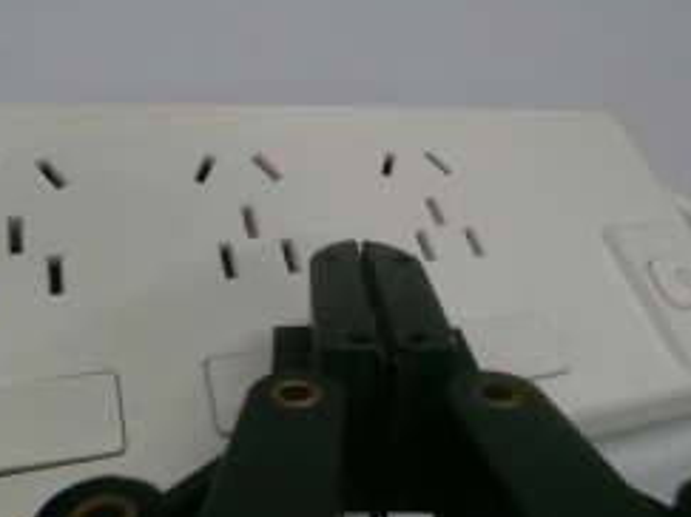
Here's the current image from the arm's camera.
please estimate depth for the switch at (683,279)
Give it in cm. about 15.4 cm
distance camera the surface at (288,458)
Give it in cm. about 6.1 cm
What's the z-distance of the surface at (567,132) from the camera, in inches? about 7.0 in
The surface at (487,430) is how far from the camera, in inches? about 2.6 in
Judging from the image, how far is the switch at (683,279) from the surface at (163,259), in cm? about 12.2 cm
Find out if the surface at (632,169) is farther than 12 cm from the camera yep
